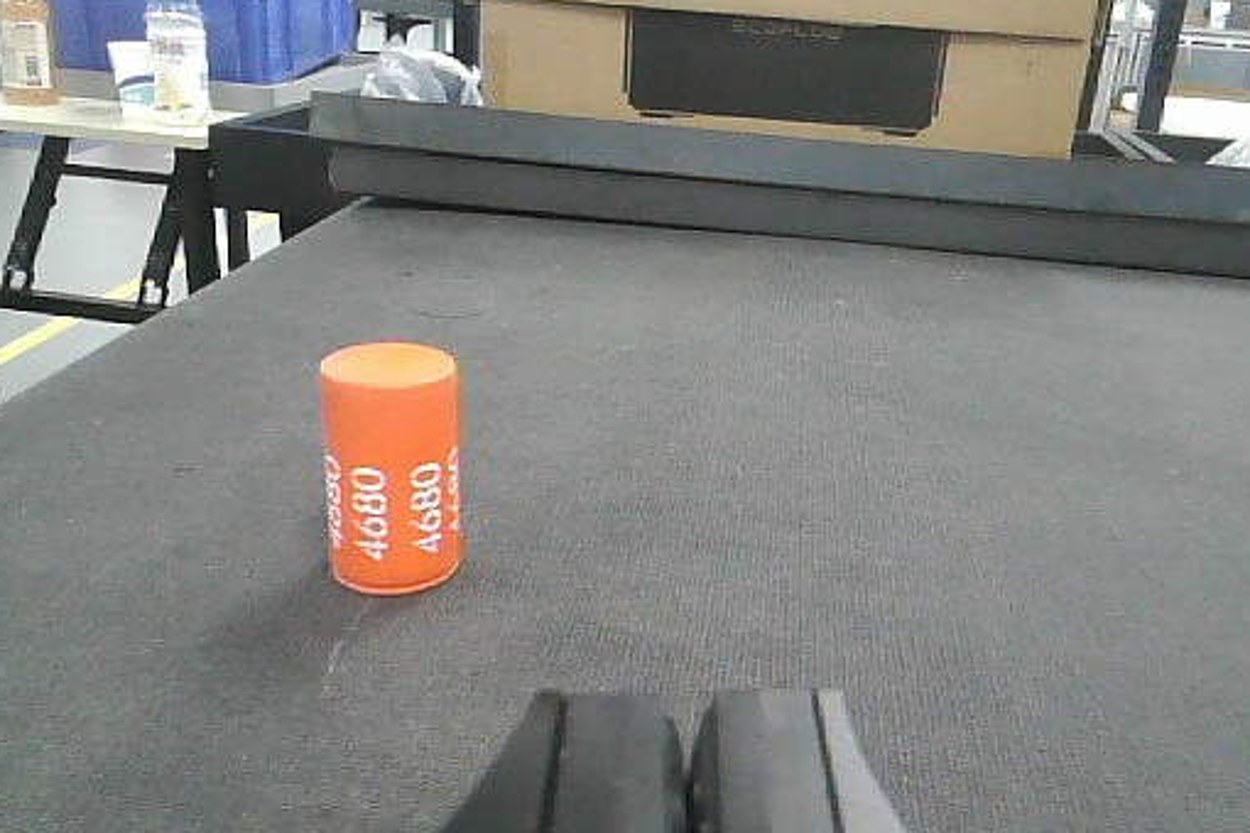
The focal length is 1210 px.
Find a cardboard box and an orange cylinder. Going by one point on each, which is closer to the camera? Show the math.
Cardboard box: pixel (996, 94), depth: about 92.3 cm
Orange cylinder: pixel (390, 393), depth: about 39.6 cm
Depths: 39.6 < 92.3
Answer: orange cylinder
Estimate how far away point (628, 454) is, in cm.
54.6
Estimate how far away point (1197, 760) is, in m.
0.365
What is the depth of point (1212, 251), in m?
0.922
